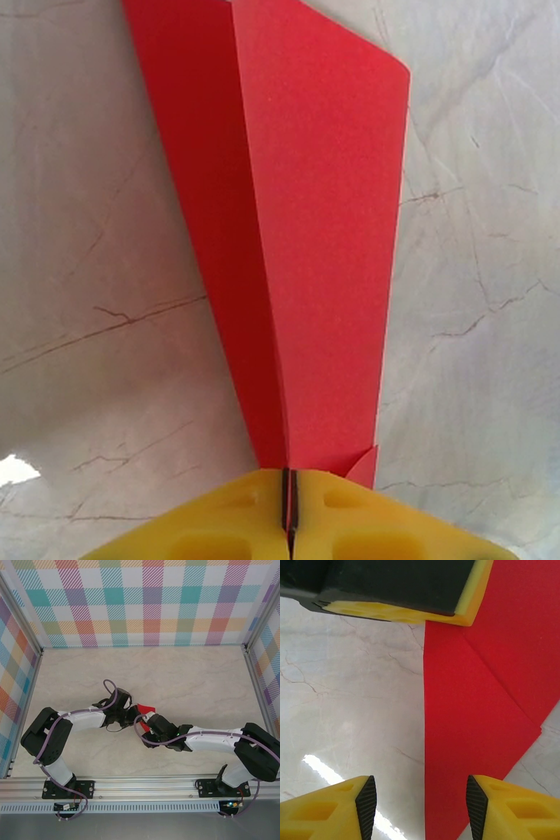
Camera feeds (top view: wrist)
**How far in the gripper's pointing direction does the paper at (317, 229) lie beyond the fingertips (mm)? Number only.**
56

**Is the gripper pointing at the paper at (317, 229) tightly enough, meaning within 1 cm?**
no

